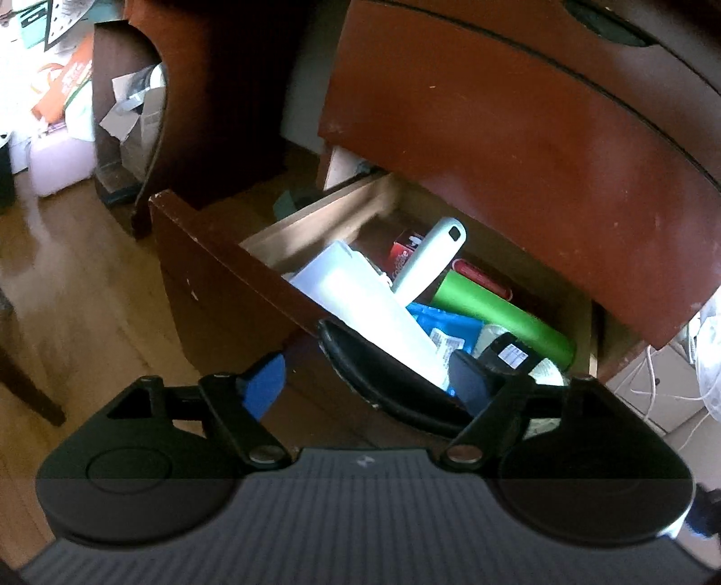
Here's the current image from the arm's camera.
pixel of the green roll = <500, 315>
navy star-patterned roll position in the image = no navy star-patterned roll visible
